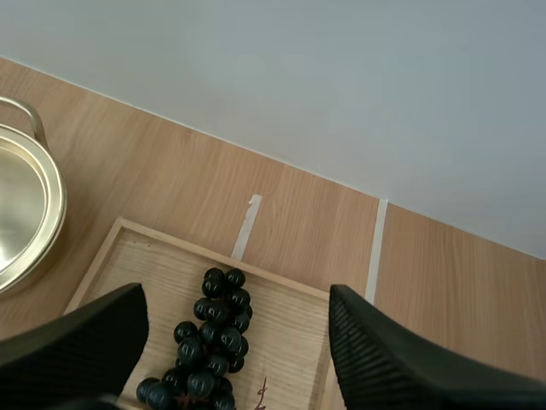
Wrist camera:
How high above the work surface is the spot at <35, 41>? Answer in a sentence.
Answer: Its height is 5 cm.
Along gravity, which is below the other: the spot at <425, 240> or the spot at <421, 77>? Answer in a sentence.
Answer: The spot at <425, 240> is lower.
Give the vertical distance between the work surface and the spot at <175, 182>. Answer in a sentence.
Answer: Its height is 0 cm.
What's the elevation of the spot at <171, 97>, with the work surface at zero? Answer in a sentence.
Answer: Its height is 5 cm.
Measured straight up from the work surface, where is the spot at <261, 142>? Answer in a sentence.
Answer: Its height is 2 cm.
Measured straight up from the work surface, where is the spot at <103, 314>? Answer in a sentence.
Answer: It's 27 cm up.
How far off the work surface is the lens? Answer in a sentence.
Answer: The camera is at 37 cm.
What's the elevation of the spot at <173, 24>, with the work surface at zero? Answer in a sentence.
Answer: Its height is 15 cm.
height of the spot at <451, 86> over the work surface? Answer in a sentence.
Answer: It's 20 cm up.
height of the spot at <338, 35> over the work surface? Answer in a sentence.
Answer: Its height is 20 cm.
